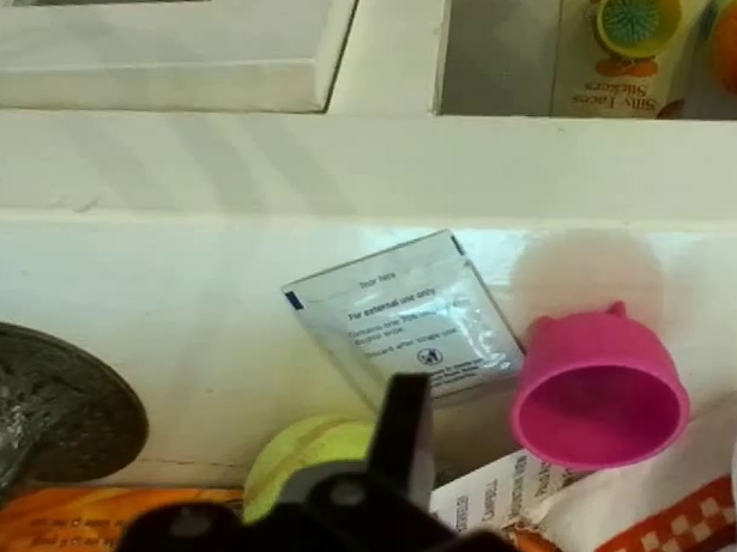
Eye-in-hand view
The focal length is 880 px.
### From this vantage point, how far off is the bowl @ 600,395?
~31.2 centimetres

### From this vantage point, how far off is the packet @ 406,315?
~30.2 centimetres

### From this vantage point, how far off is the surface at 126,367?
~34.2 centimetres

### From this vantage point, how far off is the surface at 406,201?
~28.5 centimetres

